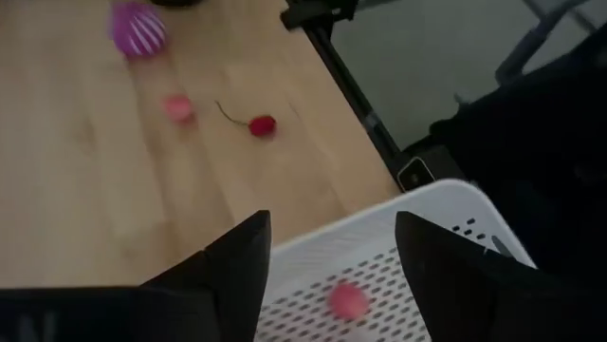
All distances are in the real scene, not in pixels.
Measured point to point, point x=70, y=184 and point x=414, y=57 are 1321 mm apart.
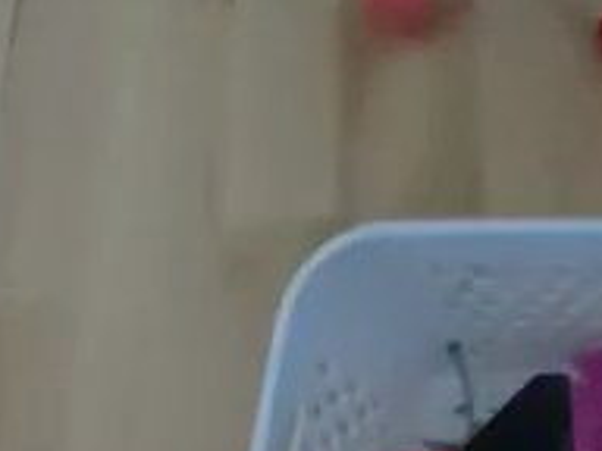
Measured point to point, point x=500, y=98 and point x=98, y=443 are 176 mm apart.
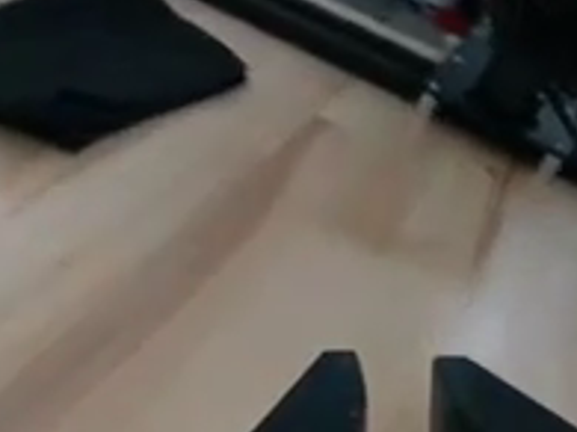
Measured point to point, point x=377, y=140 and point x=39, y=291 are 341 mm apart.
